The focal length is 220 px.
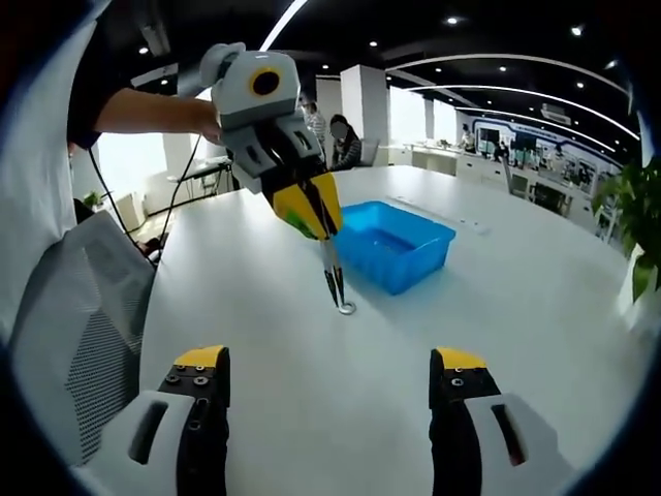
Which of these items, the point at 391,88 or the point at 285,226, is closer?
the point at 285,226

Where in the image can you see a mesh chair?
[96,310]

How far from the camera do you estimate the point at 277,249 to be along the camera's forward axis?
344mm

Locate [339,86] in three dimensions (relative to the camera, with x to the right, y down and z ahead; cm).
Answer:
(18.2, -376.1, 388.3)

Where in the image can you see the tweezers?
[334, 268]

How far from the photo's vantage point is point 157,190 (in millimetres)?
3205

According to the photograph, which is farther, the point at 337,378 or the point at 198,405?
the point at 337,378

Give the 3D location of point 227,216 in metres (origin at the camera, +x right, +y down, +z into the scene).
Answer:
(-0.264, -0.093, 0.509)

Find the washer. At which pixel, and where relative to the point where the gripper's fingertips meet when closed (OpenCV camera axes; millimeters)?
[346,308], offset (12, -4, 98)

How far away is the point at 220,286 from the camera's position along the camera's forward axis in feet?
0.862

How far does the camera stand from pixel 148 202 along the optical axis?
3.173 metres

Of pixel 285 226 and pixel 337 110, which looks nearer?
pixel 285 226

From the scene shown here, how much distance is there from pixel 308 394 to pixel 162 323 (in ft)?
0.644

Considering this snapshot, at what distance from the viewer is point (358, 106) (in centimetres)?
360.0

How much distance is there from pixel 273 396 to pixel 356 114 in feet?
15.204

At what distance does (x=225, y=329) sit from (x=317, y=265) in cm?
14.9

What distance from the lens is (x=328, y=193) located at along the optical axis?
166 millimetres

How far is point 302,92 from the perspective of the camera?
5.280ft

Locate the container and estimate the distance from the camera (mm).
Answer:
(401, 244), 334 mm

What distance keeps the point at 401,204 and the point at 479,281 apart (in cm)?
32.1

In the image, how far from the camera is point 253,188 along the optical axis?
15.9cm
